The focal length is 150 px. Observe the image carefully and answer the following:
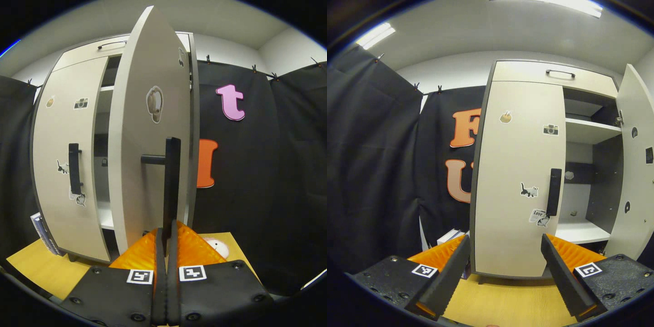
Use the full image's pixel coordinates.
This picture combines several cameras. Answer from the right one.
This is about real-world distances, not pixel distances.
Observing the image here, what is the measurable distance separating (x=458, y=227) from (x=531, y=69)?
3.699ft

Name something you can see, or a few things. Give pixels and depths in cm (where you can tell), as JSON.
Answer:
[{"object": "shelves", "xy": [591, 131], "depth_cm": 44.0}, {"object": "wooden worktop", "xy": [507, 300]}, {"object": "double-door shoe cabinet", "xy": [535, 77], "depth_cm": 42.3}]

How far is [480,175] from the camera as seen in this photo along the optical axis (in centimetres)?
42.0

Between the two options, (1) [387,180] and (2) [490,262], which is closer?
(2) [490,262]

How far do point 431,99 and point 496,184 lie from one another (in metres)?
1.10

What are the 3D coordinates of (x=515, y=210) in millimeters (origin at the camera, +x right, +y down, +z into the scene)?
(70, 151, 391)

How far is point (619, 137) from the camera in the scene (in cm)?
37.4

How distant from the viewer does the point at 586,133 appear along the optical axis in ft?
1.54

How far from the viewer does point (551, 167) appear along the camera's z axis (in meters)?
0.38

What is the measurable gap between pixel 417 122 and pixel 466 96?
17.99 inches

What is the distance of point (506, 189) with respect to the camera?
40.2 centimetres

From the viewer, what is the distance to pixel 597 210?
502 millimetres

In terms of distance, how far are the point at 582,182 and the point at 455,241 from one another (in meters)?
0.72

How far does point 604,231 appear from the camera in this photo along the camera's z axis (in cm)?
39.7

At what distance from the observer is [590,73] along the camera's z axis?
1.259ft

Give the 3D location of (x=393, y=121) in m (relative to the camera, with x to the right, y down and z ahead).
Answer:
(-0.680, -0.328, 0.796)

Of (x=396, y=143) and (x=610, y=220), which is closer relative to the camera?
(x=610, y=220)

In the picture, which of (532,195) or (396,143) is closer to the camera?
(532,195)
